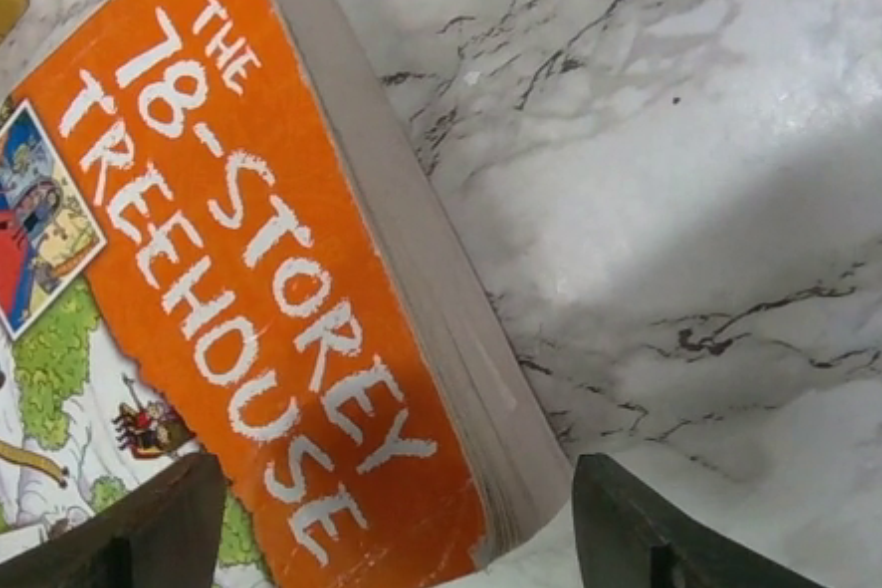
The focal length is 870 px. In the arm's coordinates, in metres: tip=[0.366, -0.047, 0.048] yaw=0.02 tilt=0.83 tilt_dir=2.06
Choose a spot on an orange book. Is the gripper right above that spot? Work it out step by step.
Orange book: at (164, 278)
Going straight down, the gripper lands at: (394, 468)
Error right in the image ≈ -0.054 m
Error up in the image ≈ 0.031 m
Image right, in the arm's axes = (cos(yaw), sin(yaw)) = (cos(0.02), sin(0.02)) = (1.000, 0.020)
Image up, in the arm's axes = (-sin(yaw), cos(yaw)) = (-0.020, 1.000)
Move = error right · image right + error up · image up = -0.054 · (1.000, 0.020) + 0.031 · (-0.020, 1.000) = (-0.055, 0.030) m
Goal = tip + move = (0.366, -0.047) + (-0.055, 0.030) = (0.311, -0.017) m
Length of the move = √((-0.055)² + 0.030²) = 0.063 m
Lined up (within 0.02 m)? 0.063 ≥ 0.02, so no
